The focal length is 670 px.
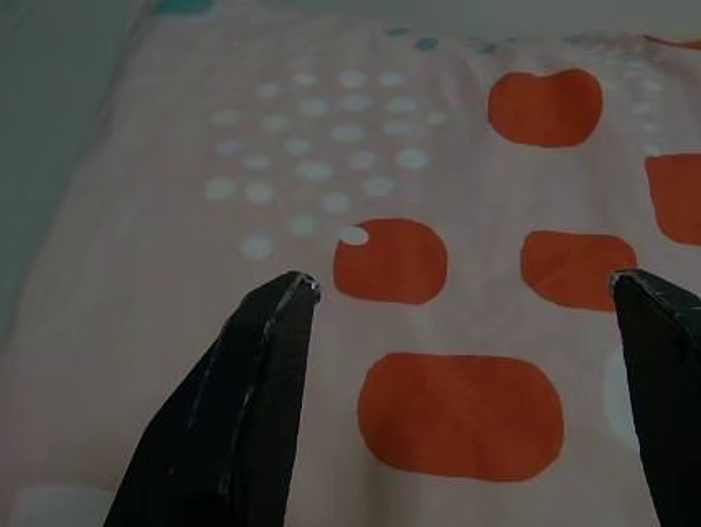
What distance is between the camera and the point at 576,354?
0.841 ft

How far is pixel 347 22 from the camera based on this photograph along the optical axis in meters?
0.418

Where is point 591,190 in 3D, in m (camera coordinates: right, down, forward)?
(0.108, -0.032, 0.293)

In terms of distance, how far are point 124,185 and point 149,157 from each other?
19 mm

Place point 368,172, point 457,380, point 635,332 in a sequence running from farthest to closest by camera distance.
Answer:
point 368,172 > point 457,380 > point 635,332

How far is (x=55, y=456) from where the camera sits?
0.960ft

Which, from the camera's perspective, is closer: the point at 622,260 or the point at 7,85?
the point at 622,260

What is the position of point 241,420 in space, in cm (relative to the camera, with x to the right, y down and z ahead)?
(-1.2, 1.7, 7.7)

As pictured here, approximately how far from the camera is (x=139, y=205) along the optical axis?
33.0 centimetres

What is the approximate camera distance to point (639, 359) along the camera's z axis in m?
0.100

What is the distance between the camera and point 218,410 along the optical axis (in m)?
0.078

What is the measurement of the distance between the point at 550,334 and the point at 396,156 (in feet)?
0.384

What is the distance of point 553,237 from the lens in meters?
0.283

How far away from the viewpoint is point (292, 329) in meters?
0.100

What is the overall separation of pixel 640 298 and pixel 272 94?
0.293 meters

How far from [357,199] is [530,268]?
0.284ft

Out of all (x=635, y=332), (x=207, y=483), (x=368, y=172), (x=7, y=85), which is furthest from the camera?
(x=7, y=85)

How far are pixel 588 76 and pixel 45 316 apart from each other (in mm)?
286

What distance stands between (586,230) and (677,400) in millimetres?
209

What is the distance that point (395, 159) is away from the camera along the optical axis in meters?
0.326

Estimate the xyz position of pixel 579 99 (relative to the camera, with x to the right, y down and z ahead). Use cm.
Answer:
(11.5, -8.2, 32.8)

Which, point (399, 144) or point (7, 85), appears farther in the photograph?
point (7, 85)
